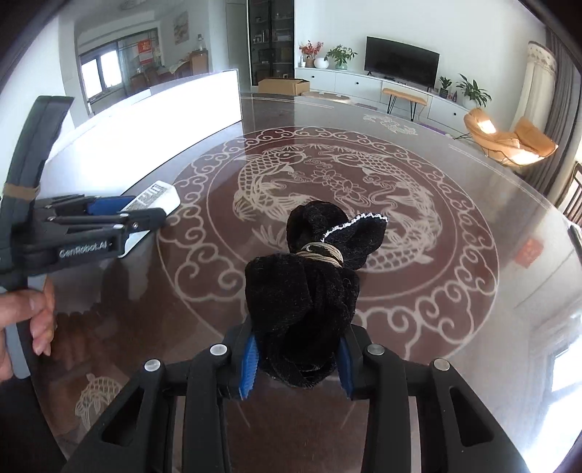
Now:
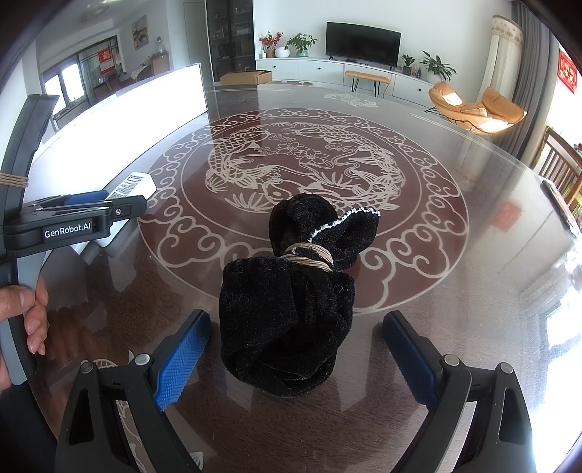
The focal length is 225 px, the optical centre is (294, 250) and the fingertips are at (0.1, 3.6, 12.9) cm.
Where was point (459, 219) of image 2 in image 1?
[488, 275]
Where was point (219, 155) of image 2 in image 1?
[250, 175]
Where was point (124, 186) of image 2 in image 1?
[146, 195]
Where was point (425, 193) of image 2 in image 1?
[460, 243]
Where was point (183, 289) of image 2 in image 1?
[197, 324]
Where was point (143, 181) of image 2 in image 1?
[166, 193]
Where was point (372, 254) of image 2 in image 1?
[399, 314]
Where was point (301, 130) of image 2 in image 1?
[338, 156]
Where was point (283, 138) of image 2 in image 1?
[319, 164]
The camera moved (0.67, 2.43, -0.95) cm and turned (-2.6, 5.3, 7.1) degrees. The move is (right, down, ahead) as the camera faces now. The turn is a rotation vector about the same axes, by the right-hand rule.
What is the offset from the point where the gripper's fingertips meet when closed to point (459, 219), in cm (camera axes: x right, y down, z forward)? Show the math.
Same point in image 1: (488, 275)
Lens distortion: too large to triangulate
Depth by eye ≈ 16.8 cm
Right of the camera ≈ 15.4 cm
Down from the camera ≈ -2.9 cm
Offset = (right, down, depth) - fingertips = (15.4, -2.9, 16.8) - (0.1, 3.6, 12.9) = (15.3, -6.5, 3.9) cm
Between the fingers? no
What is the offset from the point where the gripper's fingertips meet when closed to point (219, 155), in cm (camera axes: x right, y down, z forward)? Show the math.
Same point in image 1: (250, 175)
Lens distortion: too large to triangulate
Depth by eye ≈ 22.6 cm
Right of the camera ≈ -8.4 cm
Down from the camera ≈ -10.6 cm
Offset = (right, down, depth) - fingertips = (-8.4, -10.6, 22.6) - (0.1, 3.6, 12.9) = (-8.5, -14.2, 9.7) cm
Between the fingers? no
